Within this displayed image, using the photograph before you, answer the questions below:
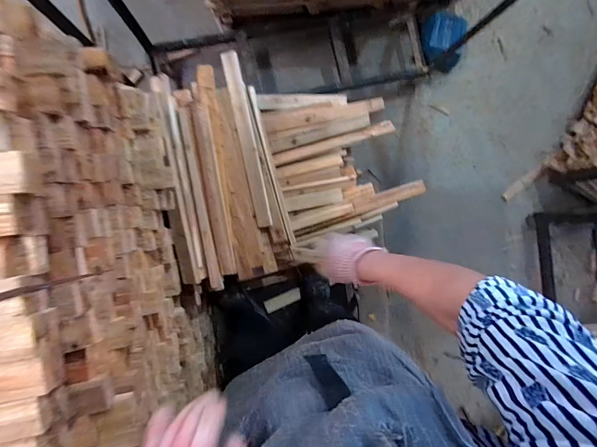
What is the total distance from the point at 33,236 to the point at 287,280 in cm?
97.1

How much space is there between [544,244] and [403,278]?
2.426 meters

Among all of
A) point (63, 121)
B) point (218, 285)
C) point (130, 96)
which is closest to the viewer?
point (63, 121)

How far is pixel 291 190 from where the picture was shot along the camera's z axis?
1.071 metres

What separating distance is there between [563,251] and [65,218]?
288.9 centimetres

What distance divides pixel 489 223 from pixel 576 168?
23.49 inches

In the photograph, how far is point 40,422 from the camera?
1.181 feet

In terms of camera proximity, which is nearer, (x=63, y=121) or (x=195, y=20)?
(x=63, y=121)

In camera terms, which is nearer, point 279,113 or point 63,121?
point 63,121

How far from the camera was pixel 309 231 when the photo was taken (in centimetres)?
109.1

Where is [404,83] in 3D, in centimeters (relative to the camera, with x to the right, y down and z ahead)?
(70.0, -92.5, 208.9)

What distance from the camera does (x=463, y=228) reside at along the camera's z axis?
2.319m

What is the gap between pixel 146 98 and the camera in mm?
728

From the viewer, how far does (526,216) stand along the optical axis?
2.190 m

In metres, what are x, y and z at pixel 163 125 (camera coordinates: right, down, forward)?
(-0.335, -0.247, 0.815)

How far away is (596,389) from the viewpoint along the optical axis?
7.07 inches

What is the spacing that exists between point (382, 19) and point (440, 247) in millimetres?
1589

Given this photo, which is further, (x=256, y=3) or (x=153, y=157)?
(x=256, y=3)

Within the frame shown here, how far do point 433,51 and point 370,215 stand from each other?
1.387 m

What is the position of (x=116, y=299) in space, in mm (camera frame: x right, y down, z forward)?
(-306, 127, 561)

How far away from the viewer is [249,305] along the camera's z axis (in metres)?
1.235

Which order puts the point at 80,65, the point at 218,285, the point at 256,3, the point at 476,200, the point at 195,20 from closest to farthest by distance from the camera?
1. the point at 80,65
2. the point at 218,285
3. the point at 256,3
4. the point at 195,20
5. the point at 476,200

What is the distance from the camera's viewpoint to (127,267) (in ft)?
1.883
